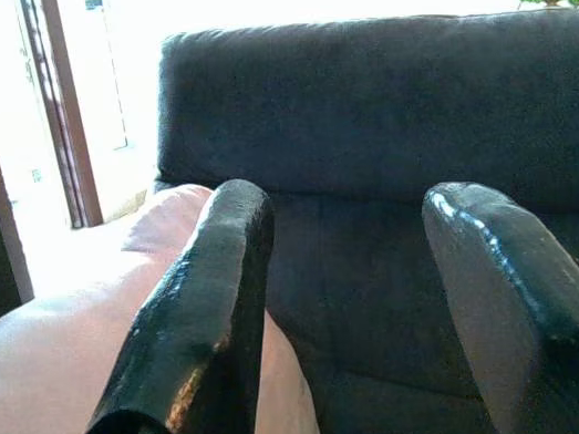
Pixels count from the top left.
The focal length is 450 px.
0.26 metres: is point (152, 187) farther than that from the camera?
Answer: yes
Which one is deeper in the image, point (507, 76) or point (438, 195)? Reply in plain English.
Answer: Point (507, 76) sits farther back.
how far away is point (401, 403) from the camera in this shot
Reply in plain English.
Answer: 0.473 metres.
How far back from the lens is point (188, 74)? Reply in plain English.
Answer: Point (188, 74) sits about 0.543 metres away.
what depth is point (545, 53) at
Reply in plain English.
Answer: 0.411 metres.
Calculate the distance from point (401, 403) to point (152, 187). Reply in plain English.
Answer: Straight line: 0.406 metres.
